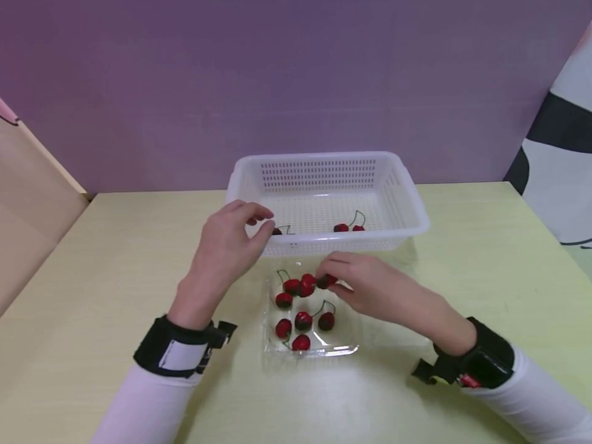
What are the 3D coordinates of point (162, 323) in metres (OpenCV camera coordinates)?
(-0.143, 0.122, 0.337)

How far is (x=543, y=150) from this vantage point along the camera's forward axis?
57.3cm

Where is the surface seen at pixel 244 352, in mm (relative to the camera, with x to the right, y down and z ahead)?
(-75, 212, 441)

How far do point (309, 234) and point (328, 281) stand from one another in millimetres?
207

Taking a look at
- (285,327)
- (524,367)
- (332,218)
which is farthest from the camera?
(332,218)

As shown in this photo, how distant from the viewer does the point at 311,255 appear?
54.0 cm

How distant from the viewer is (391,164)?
0.61 meters

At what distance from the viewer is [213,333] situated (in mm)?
355

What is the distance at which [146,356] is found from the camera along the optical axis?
0.32 m

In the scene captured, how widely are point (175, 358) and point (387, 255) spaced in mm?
377

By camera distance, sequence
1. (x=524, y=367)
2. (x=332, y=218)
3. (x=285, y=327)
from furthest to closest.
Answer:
(x=332, y=218) → (x=285, y=327) → (x=524, y=367)

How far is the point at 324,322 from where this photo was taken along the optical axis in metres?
0.45

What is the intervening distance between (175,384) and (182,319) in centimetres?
7.1

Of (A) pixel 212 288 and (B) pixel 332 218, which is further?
(B) pixel 332 218

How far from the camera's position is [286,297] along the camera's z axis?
475 mm

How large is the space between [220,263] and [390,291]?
0.642 feet

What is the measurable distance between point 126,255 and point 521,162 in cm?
87.0

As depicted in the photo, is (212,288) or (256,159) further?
(256,159)

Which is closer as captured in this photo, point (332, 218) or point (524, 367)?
point (524, 367)

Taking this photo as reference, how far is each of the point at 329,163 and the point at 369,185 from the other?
113 millimetres

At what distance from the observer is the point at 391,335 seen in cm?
40.9

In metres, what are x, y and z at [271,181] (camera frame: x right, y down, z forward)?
(-0.054, -0.099, 0.670)

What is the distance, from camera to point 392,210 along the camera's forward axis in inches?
23.57
